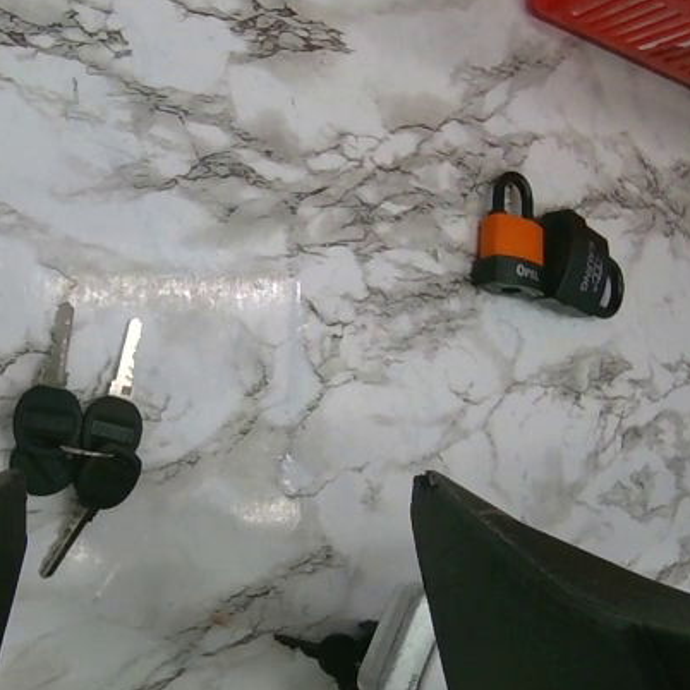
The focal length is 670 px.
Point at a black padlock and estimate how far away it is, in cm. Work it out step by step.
Location: (584, 280)
Edges: (581, 217), (585, 315)
Size in the image = sqrt((585 - 581)**2 + (315 - 217)**2) = 98 px
Real size ~ 6.0 cm
Distance = focal length * real size / size in the image = 670 * 6.0 / 98 = 41.0 cm
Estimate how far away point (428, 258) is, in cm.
38.0
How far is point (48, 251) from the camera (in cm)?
27.5
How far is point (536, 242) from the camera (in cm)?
39.3
